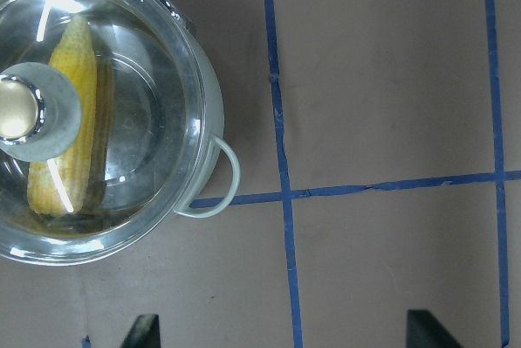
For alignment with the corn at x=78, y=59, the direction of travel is left.
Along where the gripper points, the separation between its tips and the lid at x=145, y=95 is 21.6 cm.
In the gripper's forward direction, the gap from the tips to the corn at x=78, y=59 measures 20.8 cm.
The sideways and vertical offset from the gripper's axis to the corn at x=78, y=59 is 16.2 cm left and 13.5 cm up.
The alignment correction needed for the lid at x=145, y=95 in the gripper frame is 10.7 cm left and 10.4 cm up.
